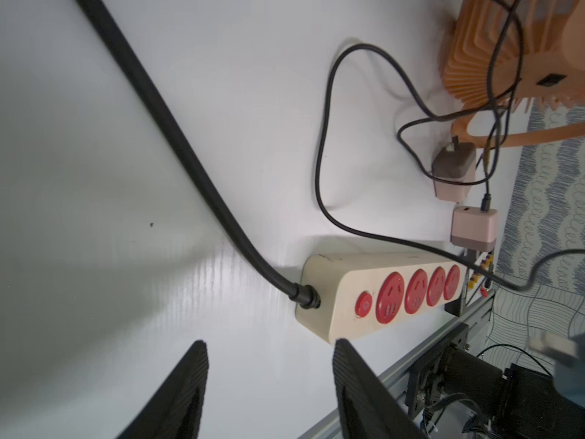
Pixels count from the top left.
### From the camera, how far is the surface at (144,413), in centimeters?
6.0 cm

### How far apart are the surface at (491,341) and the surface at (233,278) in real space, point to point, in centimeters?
72.1 cm

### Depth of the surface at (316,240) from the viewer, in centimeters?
17.0 cm

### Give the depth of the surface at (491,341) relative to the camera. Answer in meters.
0.614 m

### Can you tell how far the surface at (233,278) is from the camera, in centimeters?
13.2 cm

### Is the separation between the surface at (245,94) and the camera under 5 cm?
no

